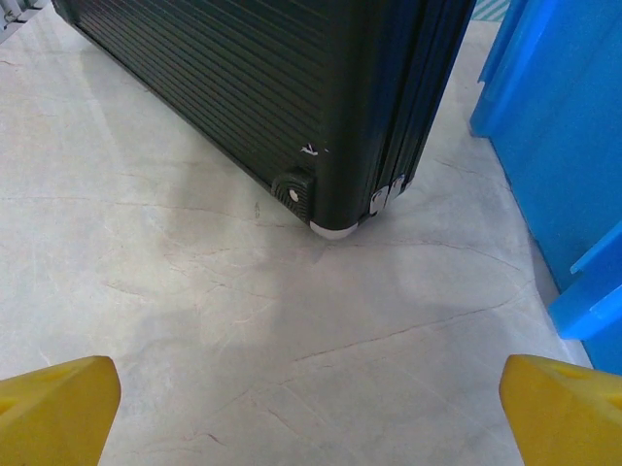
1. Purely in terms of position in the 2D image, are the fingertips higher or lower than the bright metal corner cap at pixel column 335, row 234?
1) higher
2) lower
2)
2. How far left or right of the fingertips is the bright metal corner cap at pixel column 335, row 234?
Right by 1.3 centimeters.
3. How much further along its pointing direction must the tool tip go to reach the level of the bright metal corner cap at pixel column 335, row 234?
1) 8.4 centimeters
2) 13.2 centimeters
1)
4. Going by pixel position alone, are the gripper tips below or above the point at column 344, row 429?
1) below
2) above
2)
